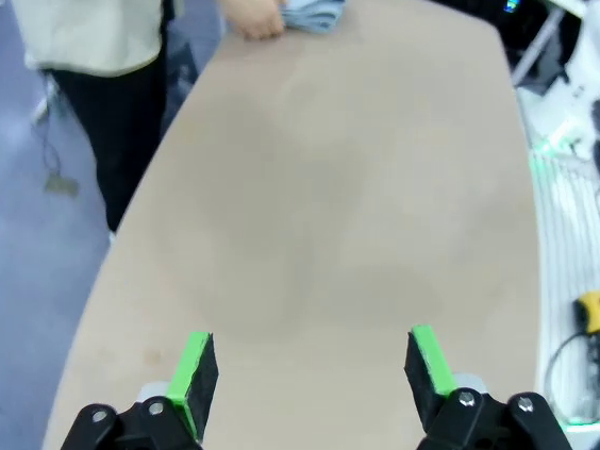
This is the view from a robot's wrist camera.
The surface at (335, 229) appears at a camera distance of 49.9 cm.
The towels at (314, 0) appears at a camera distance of 69.5 cm.
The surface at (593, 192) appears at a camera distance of 79.5 cm.
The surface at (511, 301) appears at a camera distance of 48.1 cm.
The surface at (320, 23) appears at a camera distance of 69.2 cm.
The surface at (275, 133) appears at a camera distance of 56.3 cm.
